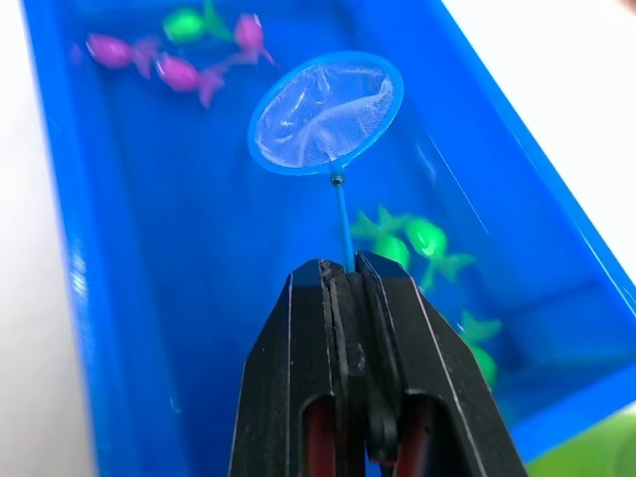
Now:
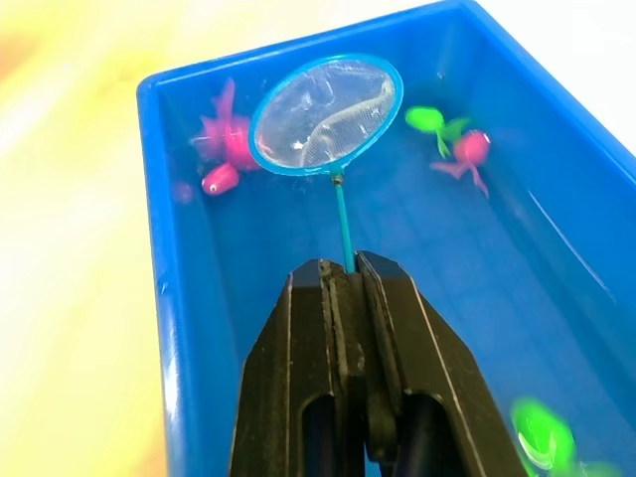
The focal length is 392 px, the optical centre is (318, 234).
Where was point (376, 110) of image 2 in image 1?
moved
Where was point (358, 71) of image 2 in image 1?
moved
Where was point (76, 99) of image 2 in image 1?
out of view
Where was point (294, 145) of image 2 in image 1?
moved
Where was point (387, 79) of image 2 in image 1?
moved
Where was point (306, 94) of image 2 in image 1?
moved
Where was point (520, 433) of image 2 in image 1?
hidden
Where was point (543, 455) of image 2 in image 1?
hidden
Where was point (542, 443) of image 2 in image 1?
hidden
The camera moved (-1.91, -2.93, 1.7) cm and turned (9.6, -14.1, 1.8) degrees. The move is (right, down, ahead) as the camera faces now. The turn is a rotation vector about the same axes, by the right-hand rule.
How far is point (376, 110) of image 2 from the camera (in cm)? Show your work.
In image 1: it moved, so can't triangulate
Depth by eye ≈ 17.4 cm
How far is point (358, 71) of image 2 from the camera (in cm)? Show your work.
In image 1: it moved, so can't triangulate
Depth by eye ≈ 18.2 cm
